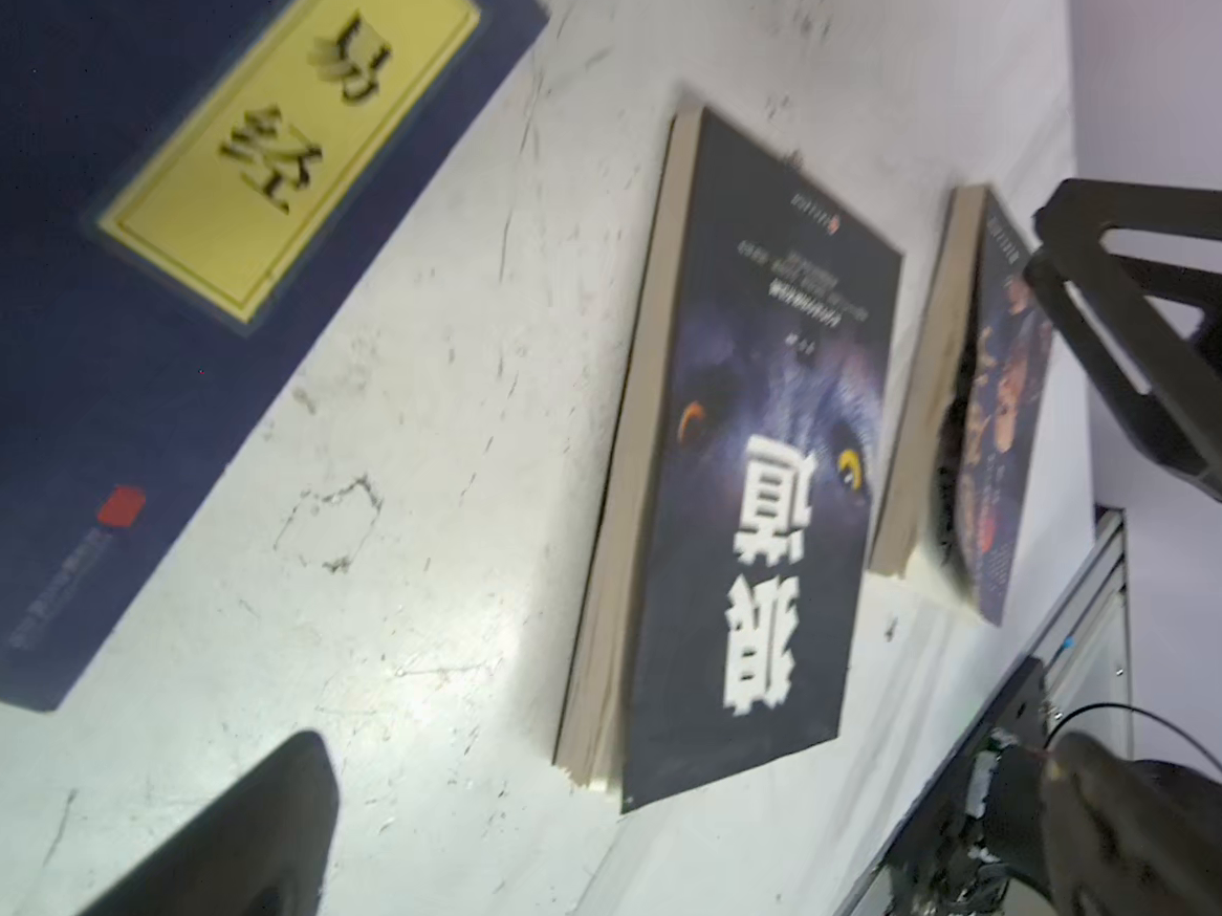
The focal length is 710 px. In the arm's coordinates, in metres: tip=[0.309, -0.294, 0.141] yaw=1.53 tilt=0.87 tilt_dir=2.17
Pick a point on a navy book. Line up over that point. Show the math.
Navy book: pixel (37, 191)
Going straight down, the gripper lands at: (357, 587)
Gap right in the picture ≈ -0.061 m
Gap up in the picture ≈ 0.084 m
Picture right, in the arm's axes = (cos(yaw), sin(yaw)) = (cos(1.53), sin(1.53)) = (0.041, 0.999)
Picture up, in the arm's axes = (-sin(yaw), cos(yaw)) = (-0.999, 0.041)
Move = gap right × picture right + gap up × picture up = -0.061 × (0.041, 0.999) + 0.084 × (-0.999, 0.041) = (-0.086, -0.057) m
Target = tip + move = (0.309, -0.294) + (-0.086, -0.057) = (0.223, -0.351) m
Length of the move = √((-0.086)² + (-0.057)²) = 0.103 m
Lined up already (within 0.02 m)? 0.103 ≥ 0.02, so no
